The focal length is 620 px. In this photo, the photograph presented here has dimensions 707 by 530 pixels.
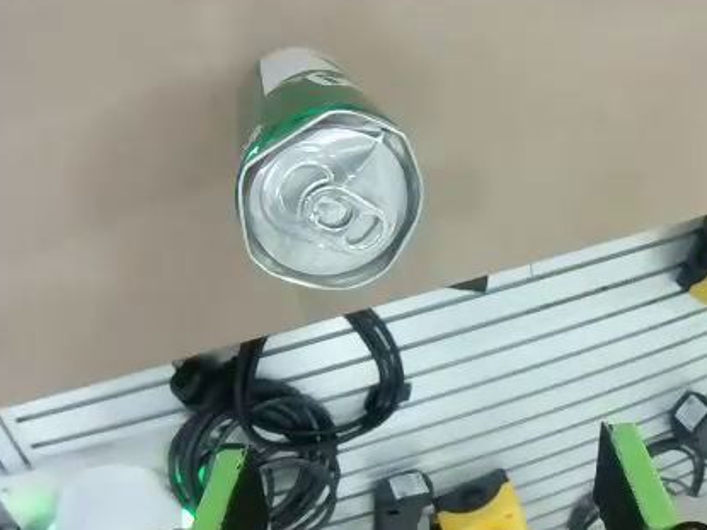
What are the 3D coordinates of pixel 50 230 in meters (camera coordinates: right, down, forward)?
(-0.152, -0.018, 0.284)

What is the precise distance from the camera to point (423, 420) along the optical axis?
545 millimetres

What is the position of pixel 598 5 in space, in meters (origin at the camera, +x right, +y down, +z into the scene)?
(0.124, -0.134, 0.281)

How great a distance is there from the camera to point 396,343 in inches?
19.61

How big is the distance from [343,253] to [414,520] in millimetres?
439

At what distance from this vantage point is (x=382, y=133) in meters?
0.157

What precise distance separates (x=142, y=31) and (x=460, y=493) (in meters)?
0.503

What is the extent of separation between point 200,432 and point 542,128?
343mm

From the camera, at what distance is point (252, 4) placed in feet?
0.850

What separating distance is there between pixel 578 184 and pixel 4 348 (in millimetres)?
329

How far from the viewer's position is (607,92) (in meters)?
0.301

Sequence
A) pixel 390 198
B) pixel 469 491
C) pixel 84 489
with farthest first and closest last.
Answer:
pixel 469 491 → pixel 84 489 → pixel 390 198

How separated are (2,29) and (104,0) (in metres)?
0.052

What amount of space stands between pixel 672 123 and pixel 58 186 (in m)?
0.328

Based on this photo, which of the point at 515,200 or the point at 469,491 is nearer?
the point at 515,200

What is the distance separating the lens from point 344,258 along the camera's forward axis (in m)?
0.170

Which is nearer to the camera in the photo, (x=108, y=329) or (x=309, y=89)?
(x=309, y=89)

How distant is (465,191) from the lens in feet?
1.025

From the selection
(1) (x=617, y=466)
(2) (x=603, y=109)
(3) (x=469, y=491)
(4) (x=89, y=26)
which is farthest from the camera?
(3) (x=469, y=491)

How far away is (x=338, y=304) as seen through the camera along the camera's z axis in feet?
1.070

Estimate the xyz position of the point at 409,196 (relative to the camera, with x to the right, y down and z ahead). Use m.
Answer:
(0.015, -0.018, 0.166)

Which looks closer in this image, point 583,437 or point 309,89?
point 309,89

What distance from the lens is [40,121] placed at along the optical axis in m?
0.262
